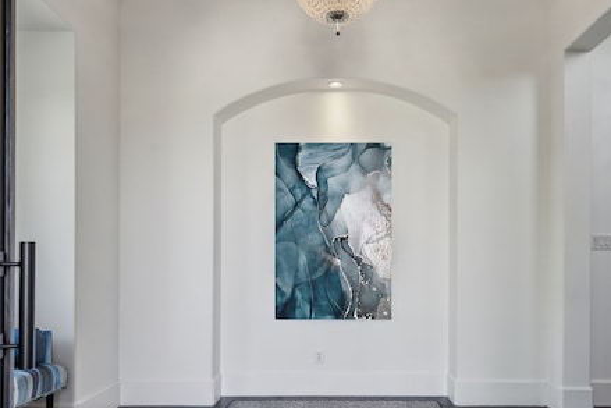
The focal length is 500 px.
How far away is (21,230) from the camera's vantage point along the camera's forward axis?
324 cm

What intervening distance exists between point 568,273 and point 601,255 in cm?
54

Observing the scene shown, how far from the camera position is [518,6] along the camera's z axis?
3.74m

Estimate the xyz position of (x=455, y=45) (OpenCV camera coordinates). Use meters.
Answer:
(1.14, -1.21, 3.76)

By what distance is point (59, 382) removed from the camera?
120 inches

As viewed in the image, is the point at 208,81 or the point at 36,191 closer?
the point at 36,191

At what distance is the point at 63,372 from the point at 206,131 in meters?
1.87

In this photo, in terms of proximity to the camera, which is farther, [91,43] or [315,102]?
[315,102]

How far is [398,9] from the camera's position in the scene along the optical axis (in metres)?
3.75

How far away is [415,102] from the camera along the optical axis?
3948mm

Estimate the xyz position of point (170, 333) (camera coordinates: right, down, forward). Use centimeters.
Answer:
(-100, 96, 375)

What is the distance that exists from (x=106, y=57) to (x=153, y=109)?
1.54 feet

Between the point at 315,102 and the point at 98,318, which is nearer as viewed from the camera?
the point at 98,318

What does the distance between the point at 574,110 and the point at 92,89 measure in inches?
132

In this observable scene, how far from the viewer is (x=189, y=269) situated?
12.4ft

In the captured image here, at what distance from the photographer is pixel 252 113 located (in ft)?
13.5

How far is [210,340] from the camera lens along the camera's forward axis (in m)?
3.75

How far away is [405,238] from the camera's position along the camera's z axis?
403 centimetres

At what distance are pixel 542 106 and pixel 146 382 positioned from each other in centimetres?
361

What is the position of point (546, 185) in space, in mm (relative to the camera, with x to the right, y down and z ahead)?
(1822, -137, 3699)

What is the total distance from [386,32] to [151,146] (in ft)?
6.46
